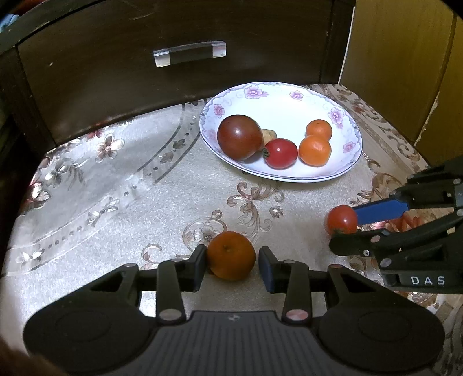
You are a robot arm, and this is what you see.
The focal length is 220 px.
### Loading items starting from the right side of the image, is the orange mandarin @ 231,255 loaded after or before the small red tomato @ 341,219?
after

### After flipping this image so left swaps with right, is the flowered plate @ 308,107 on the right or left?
left

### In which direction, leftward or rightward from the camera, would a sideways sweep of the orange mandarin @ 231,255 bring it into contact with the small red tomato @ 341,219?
rightward

